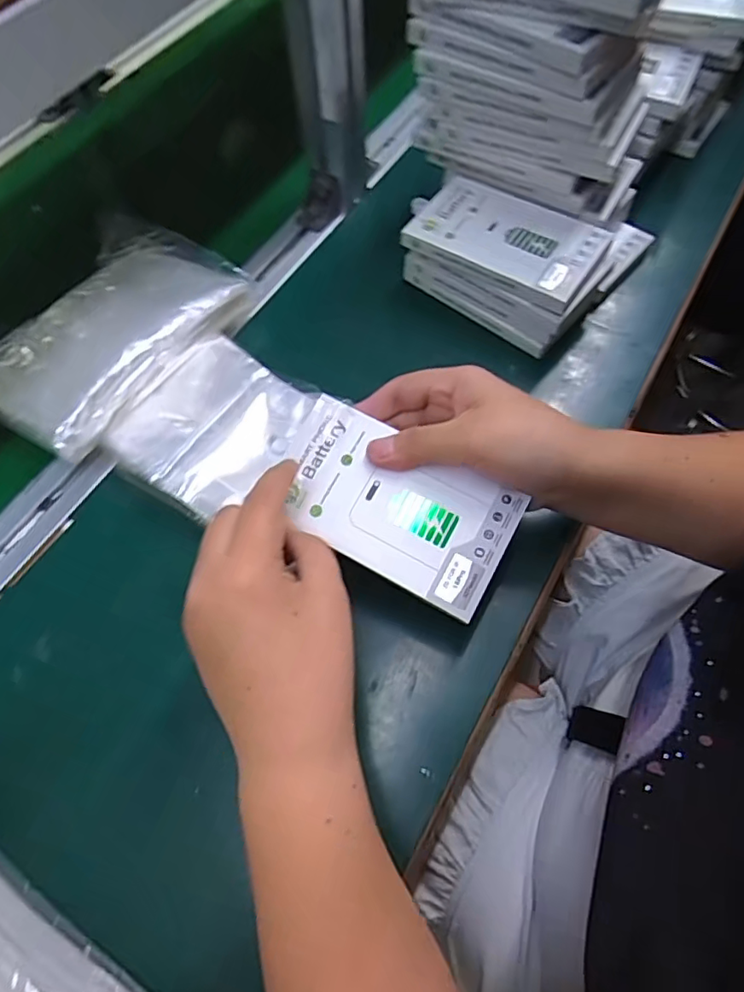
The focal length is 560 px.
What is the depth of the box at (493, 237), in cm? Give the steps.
Endpoints: (427, 204), (588, 275)
Real span ~ 13.1 cm
Apparent span = sqrt((588 - 427)**2 + (275 - 204)**2) = 176 px
Distance = focal length * real span / apparent span = 560 * 13.1 / 176 = 41.7 cm
